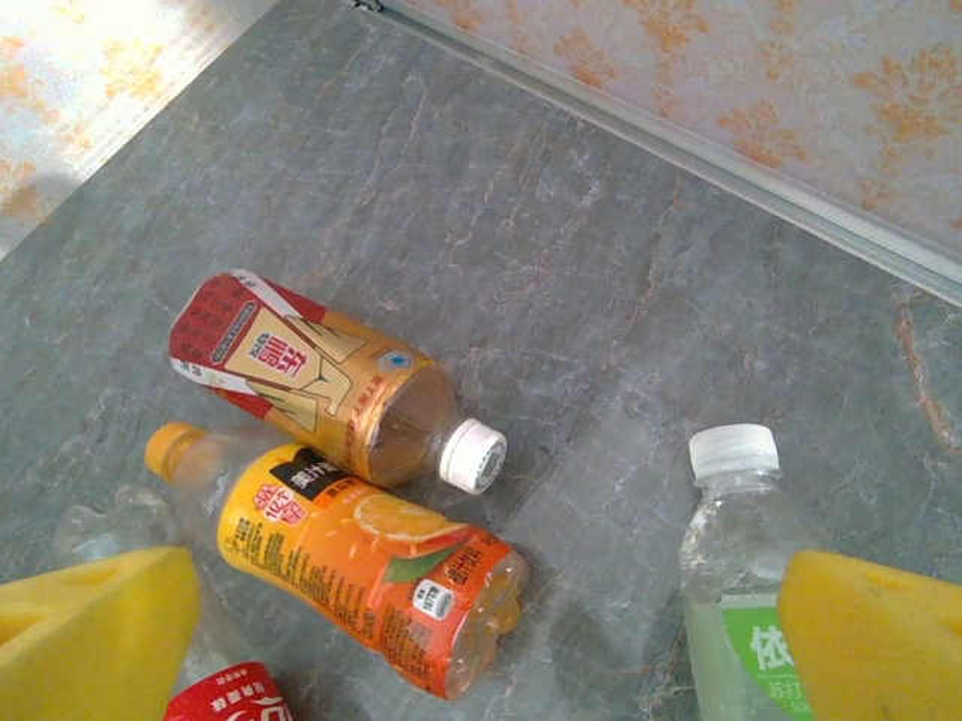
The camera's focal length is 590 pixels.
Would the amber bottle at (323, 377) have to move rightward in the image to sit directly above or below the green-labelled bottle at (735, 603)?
Yes.

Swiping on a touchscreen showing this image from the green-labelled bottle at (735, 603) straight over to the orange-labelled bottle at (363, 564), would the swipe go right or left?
Left.

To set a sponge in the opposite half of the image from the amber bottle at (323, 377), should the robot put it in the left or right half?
Right.

